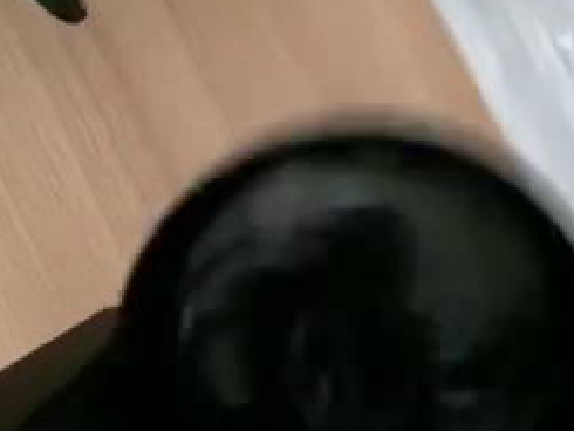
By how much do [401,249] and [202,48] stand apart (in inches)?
6.79

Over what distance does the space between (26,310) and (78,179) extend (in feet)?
0.156

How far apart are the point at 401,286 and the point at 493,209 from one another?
0.016 metres

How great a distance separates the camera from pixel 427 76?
242 mm

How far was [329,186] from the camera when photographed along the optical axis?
0.094m

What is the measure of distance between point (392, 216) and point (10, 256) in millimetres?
194

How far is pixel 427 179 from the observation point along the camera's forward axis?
0.309ft

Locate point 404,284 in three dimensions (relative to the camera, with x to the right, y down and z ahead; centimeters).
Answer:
(1.4, 0.8, 9.0)

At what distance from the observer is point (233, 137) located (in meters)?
0.247

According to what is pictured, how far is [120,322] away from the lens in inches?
3.91

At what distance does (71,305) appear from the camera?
25.2 cm

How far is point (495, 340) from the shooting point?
90mm

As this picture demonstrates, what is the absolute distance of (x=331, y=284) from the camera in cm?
9.1

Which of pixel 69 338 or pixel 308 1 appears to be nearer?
pixel 69 338

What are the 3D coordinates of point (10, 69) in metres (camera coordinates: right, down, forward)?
(-0.092, -0.048, 0.252)

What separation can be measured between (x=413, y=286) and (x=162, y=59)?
17.8 centimetres

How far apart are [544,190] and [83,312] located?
23.9cm

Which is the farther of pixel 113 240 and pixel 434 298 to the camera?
pixel 113 240

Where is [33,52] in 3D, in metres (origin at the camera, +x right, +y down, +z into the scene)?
(-0.084, -0.054, 0.251)

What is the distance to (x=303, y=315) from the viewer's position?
9.1 cm
